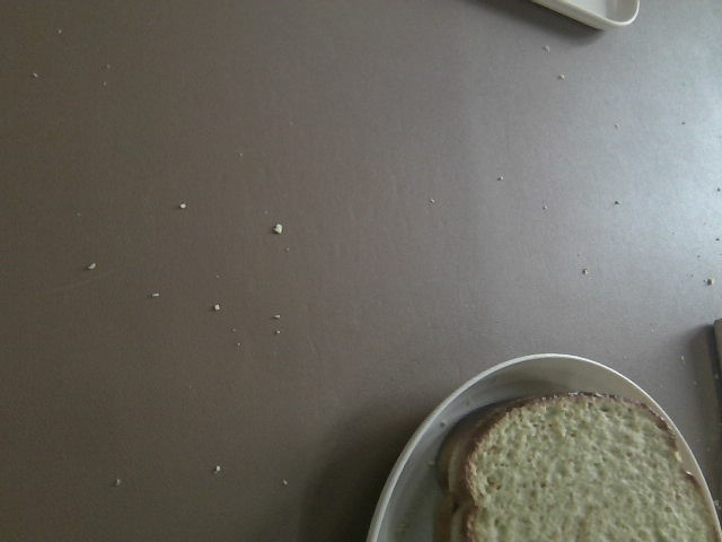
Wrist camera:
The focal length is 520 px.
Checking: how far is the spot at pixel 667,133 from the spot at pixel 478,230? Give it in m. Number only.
0.189
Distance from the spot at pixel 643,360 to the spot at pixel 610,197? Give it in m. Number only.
0.100
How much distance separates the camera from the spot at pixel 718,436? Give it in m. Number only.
0.317
